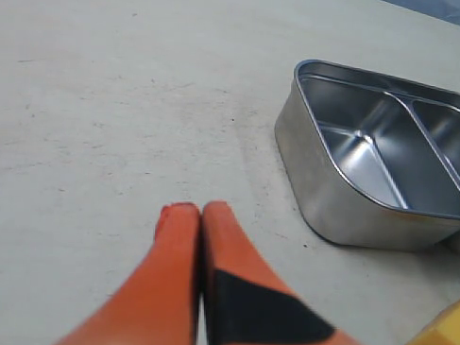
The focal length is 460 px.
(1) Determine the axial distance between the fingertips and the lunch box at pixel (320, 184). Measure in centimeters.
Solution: 16.7 centimetres.
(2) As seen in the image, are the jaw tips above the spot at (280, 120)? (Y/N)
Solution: N.
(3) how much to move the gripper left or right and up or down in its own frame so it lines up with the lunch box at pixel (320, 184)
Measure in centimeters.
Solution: Right 8.0 centimetres and down 7.7 centimetres.
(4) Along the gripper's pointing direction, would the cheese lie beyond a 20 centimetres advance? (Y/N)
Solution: N.
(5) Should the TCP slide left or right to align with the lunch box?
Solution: Right.
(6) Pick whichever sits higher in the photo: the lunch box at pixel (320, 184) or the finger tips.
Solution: The lunch box at pixel (320, 184).
